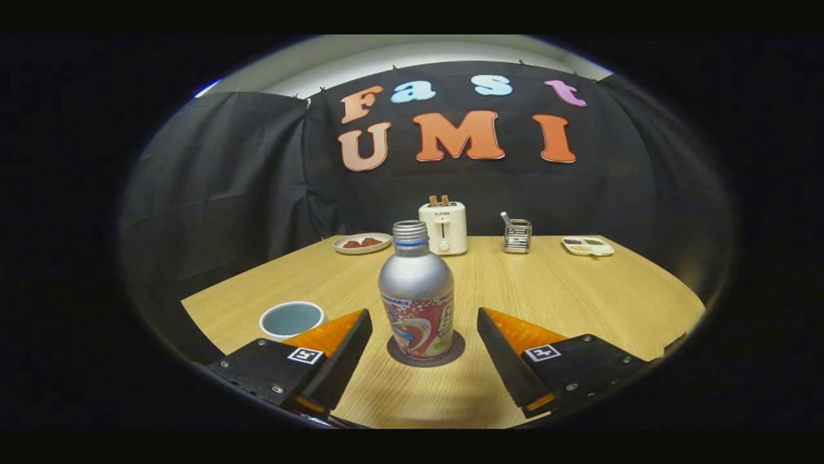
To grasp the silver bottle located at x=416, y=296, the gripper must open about 7 centimetres.
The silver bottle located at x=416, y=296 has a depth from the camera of 17 centimetres.
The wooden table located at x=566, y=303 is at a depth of 28 centimetres.
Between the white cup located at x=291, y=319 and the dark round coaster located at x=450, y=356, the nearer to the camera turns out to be the white cup.
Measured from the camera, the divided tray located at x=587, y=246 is 50 centimetres away.
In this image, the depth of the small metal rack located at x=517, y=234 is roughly 58 centimetres.
